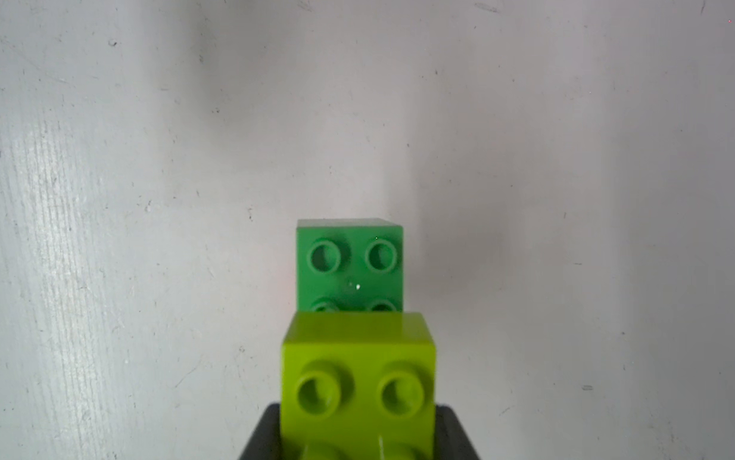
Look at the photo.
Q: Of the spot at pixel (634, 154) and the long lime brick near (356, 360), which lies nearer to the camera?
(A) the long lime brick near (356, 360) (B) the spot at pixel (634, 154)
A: (A) the long lime brick near (356, 360)
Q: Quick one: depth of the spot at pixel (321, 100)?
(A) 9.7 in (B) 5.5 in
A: (A) 9.7 in
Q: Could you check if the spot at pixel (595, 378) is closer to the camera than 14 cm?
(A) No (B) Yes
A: (A) No
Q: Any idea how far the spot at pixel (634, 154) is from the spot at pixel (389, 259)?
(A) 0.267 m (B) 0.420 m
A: (A) 0.267 m
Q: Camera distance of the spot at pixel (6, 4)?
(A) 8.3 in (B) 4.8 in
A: (A) 8.3 in
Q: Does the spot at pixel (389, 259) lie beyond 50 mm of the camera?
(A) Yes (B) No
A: (A) Yes
